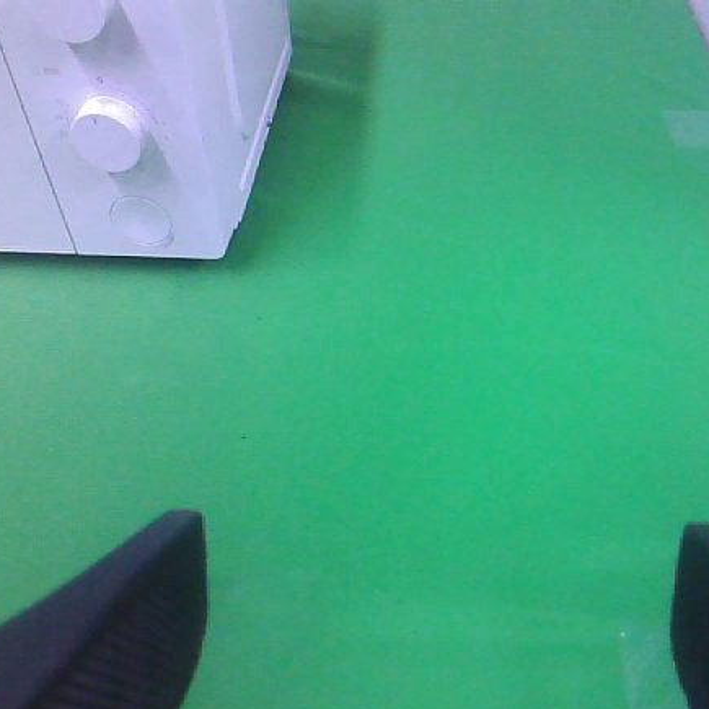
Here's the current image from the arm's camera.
gripper tip distance to the white microwave near (100, 126) (centimeters) = 39
